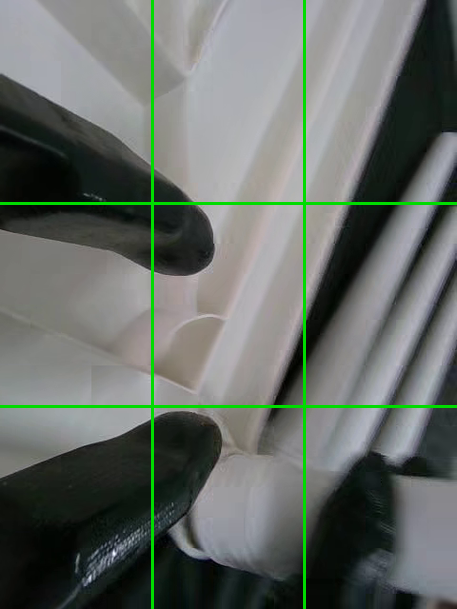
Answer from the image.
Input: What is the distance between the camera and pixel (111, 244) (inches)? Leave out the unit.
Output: 3.0
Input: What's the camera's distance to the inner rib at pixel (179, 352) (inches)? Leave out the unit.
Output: 6.7
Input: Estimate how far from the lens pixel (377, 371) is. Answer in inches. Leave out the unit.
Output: 11.2
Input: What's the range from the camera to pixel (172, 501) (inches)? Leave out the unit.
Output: 2.7
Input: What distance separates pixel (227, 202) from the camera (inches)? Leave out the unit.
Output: 7.6
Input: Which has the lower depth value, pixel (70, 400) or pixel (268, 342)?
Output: pixel (70, 400)
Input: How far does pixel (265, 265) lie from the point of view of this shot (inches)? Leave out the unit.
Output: 8.3
